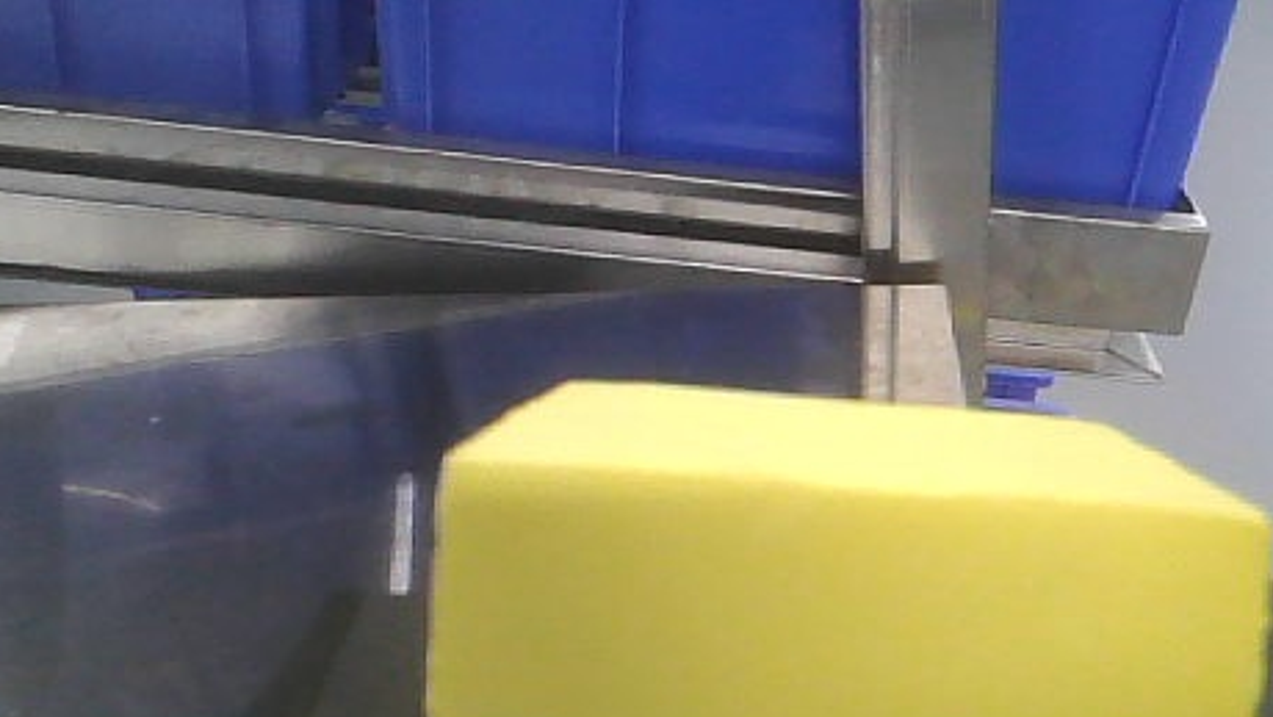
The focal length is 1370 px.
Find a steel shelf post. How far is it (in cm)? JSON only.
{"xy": [931, 20], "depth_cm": 61.8}
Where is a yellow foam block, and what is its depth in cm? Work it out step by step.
Location: (837, 712)
Opposite edges: (427, 699), (1260, 699)
Size in the image = 1260 − 427 = 833 px
Real size ≈ 5.3 cm
Distance from the camera = focal length × real size ÷ size in the image = 1370 × 5.3 ÷ 833 = 8.7 cm
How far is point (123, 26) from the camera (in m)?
0.723
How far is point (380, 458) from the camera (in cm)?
55.8
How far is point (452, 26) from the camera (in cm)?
70.5
